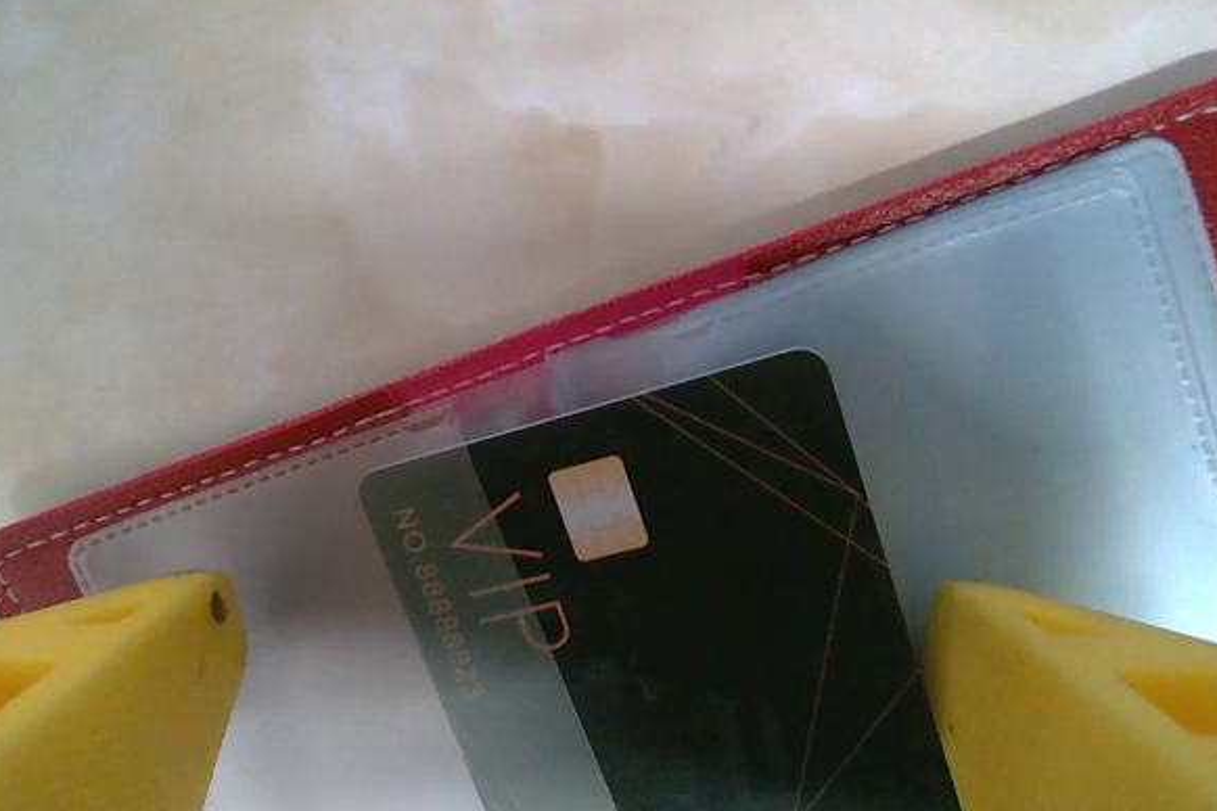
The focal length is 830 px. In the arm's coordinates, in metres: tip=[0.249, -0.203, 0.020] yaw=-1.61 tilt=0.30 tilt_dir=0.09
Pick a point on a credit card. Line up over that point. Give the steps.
Credit card: pixel (695, 605)
Where the gripper would land: (583, 611)
Error right in the picture ≈ 0.013 m
Error up in the picture ≈ 0.002 m
Picture right, in the arm's axes = (cos(yaw), sin(yaw)) = (cos(-1.61), sin(-1.61)) = (-0.039, -0.999)
Picture up, in the arm's axes = (-sin(yaw), cos(yaw)) = (0.999, -0.039)
Move = error right * picture right + error up * picture up = 0.013 * (-0.039, -0.999) + 0.002 * (0.999, -0.039) = (0.001, -0.013) m
Goal = tip + move = (0.249, -0.203) + (0.001, -0.013) = (0.250, -0.216) m
Length of the move = sqrt(0.001^2 + (-0.013)^2) = 0.013 m
Lined up already (within 0.02 m)? 0.013 < 0.02, so yes
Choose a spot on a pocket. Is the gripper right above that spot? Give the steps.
Pocket: pixel (1050, 416)
Where the gripper would land: (583, 611)
Error right in the picture ≈ 0.052 m
Error up in the picture ≈ 0.023 m
Picture right, in the arm's axes = (cos(yaw), sin(yaw)) = (cos(-1.61), sin(-1.61)) = (-0.039, -0.999)
Picture up, in the arm's axes = (-sin(yaw), cos(yaw)) = (0.999, -0.039)
Move = error right * picture right + error up * picture up = 0.052 * (-0.039, -0.999) + 0.023 * (0.999, -0.039) = (0.021, -0.053) m
Goal = tip + move = (0.249, -0.203) + (0.021, -0.053) = (0.270, -0.256) m
Length of the move = sqrt(0.021^2 + (-0.053)^2) = 0.057 m
Lined up (within 0.02 m)? 0.057 >= 0.02, so no
